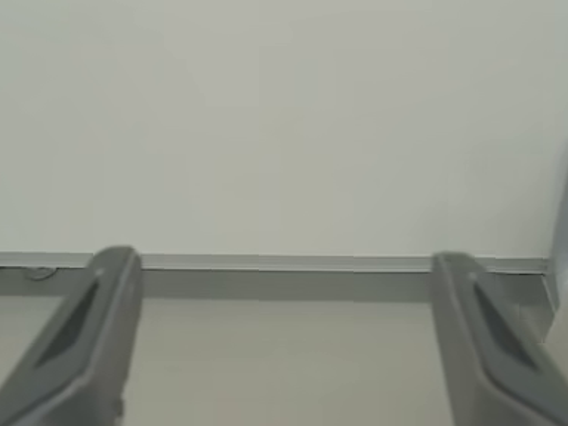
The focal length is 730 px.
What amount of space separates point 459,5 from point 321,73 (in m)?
0.127

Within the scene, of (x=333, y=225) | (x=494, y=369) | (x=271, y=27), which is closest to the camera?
(x=494, y=369)

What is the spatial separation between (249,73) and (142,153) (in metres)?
0.135

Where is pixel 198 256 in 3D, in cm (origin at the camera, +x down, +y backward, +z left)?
(4.6, -76.6, 9.0)

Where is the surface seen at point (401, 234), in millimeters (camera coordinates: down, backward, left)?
(22, -735, -118)

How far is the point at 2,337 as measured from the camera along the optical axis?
0.780 m

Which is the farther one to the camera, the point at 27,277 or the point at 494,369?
the point at 27,277

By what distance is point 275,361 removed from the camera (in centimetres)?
73.9

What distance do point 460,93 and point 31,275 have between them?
535 millimetres

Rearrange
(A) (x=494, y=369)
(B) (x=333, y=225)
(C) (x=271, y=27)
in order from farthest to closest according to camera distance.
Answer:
1. (B) (x=333, y=225)
2. (C) (x=271, y=27)
3. (A) (x=494, y=369)

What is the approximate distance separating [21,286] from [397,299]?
0.438 m

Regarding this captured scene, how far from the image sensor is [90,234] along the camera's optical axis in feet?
2.475

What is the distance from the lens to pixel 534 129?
0.662 meters

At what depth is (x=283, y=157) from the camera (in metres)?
0.692

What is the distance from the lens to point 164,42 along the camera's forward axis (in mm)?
631

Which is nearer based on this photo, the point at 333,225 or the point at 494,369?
the point at 494,369

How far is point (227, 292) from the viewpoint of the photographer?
2.719 ft

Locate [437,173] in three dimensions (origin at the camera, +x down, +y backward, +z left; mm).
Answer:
(-37, -694, -145)

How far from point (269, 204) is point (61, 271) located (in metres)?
0.303

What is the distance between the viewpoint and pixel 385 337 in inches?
30.02

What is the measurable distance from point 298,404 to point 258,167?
230 mm

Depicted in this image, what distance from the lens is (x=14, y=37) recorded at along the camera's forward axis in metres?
0.636
